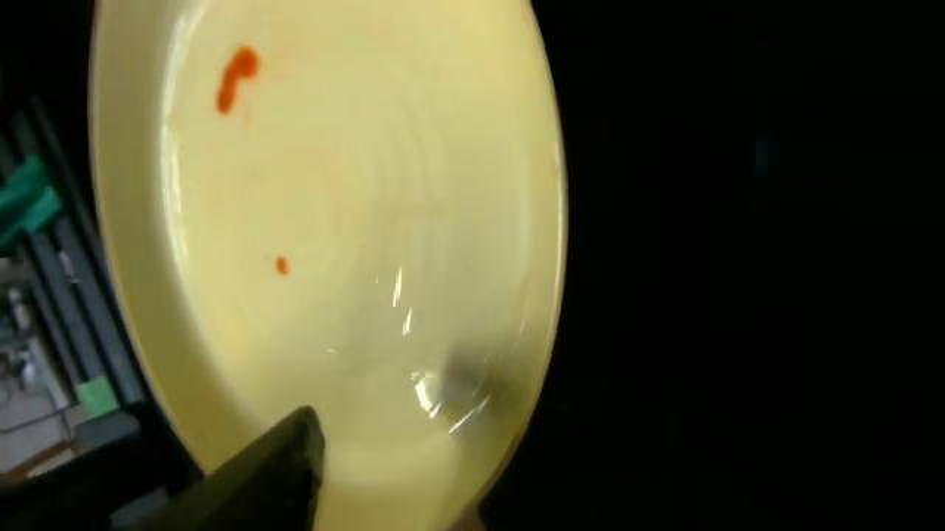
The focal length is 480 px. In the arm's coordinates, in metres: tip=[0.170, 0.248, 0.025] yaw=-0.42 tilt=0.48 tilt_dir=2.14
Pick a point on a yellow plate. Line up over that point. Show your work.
Yellow plate: at (330, 171)
Spot straight below the gripper: (523, 371)
Error right in the image ≈ -0.052 m
Error up in the image ≈ 0.053 m
Image right, in the arm's axes = (cos(yaw), sin(yaw)) = (cos(-0.42), sin(-0.42)) = (0.913, -0.408)
Image up, in the arm's axes = (-sin(yaw), cos(yaw)) = (0.408, 0.913)
Move = error right * image right + error up * image up = -0.052 * (0.913, -0.408) + 0.053 * (0.408, 0.913) = (-0.026, 0.070) m
Goal = tip + move = (0.170, 0.248) + (-0.026, 0.070) = (0.144, 0.318) m
Distance to move = sqrt((-0.026)^2 + 0.070^2) = 0.075 m
Lined up to begin with (within 0.02 m)? 0.075 >= 0.02, so no
